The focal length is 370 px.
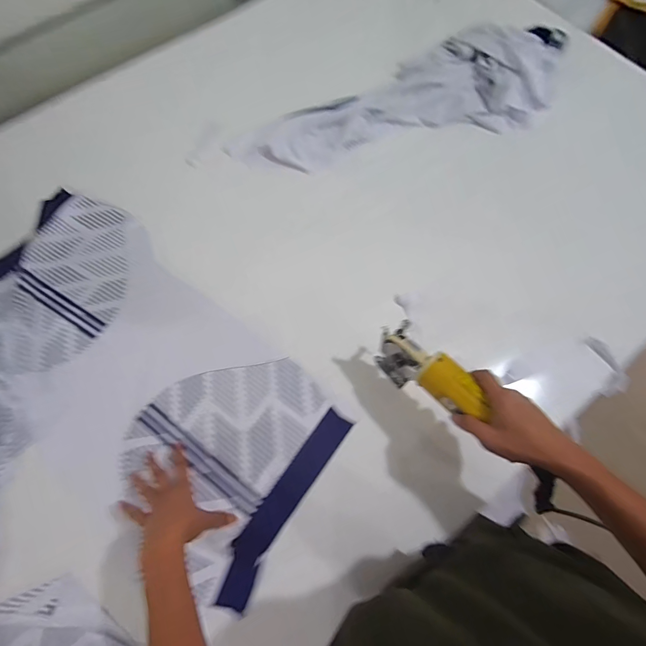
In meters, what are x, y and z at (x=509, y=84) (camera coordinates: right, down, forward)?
(0.415, -0.531, 0.818)

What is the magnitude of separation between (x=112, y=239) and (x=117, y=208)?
7.0cm

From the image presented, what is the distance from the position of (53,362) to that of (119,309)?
5.49 inches

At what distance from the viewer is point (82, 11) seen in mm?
1208

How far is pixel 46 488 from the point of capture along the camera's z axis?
1.917 feet

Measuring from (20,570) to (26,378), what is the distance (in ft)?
0.960

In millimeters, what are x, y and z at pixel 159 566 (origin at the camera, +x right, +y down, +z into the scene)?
(-184, 273, 412)

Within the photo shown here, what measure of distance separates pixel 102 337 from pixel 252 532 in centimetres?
43.0

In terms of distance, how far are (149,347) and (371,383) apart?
16.40 inches

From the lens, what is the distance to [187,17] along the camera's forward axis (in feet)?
4.416

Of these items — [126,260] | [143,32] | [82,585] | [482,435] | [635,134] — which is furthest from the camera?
[143,32]

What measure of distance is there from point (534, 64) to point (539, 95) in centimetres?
6.5

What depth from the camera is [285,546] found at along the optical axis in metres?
0.563

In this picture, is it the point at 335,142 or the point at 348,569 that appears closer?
the point at 348,569

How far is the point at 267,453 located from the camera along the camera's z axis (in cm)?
60.3

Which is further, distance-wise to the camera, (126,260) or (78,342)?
(126,260)

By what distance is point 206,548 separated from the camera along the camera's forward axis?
0.553 meters

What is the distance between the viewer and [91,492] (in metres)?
0.590

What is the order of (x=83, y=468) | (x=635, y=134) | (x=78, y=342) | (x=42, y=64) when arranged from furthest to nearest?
(x=42, y=64)
(x=635, y=134)
(x=78, y=342)
(x=83, y=468)

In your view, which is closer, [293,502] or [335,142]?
[293,502]

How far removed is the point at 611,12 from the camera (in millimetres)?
1041

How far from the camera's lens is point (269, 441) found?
610 mm

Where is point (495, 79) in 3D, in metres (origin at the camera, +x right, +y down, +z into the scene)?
(0.389, -0.548, 0.826)
